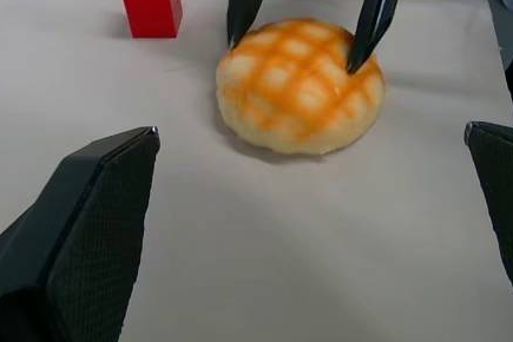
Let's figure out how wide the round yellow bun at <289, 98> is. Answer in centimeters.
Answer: 9.0 cm
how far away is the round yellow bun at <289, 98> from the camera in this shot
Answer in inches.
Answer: 8.9 in
